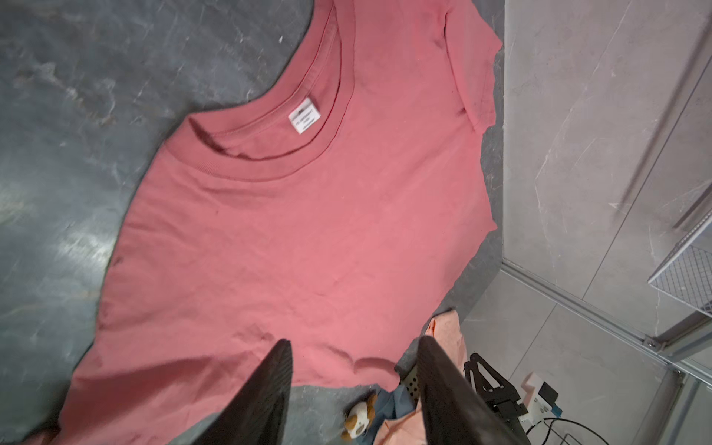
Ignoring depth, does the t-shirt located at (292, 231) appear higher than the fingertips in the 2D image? Yes.
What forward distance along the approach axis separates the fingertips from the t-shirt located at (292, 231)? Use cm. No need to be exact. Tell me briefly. The t-shirt located at (292, 231) is 19cm ahead.
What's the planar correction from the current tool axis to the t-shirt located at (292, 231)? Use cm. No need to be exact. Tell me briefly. You'd move 7cm left and 6cm down.
